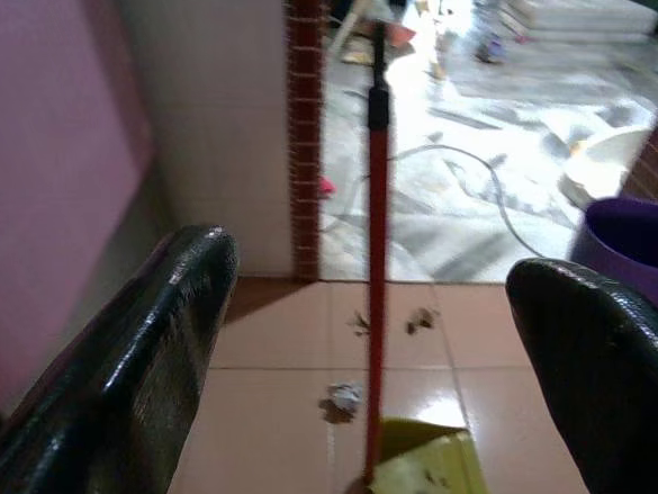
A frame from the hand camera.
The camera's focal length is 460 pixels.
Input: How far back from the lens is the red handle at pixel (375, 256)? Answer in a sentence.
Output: By my estimate, the red handle at pixel (375, 256) is 44.7 cm from the camera.
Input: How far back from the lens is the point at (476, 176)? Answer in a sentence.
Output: By my estimate, the point at (476, 176) is 173.7 cm from the camera.
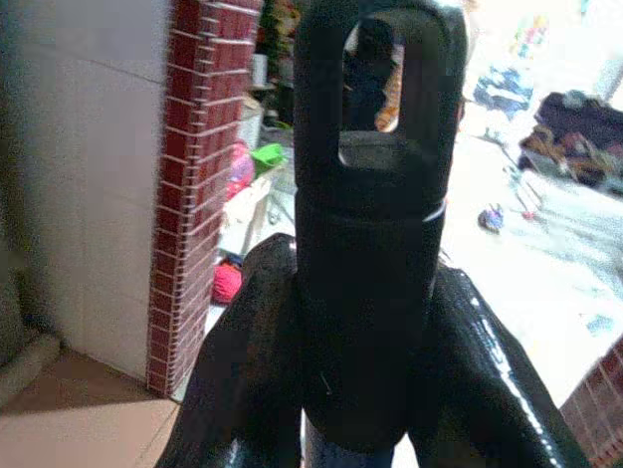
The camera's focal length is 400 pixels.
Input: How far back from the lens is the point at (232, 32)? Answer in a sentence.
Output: By my estimate, the point at (232, 32) is 65.9 cm from the camera.
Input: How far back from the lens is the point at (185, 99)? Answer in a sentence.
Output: By my estimate, the point at (185, 99) is 65.6 cm from the camera.
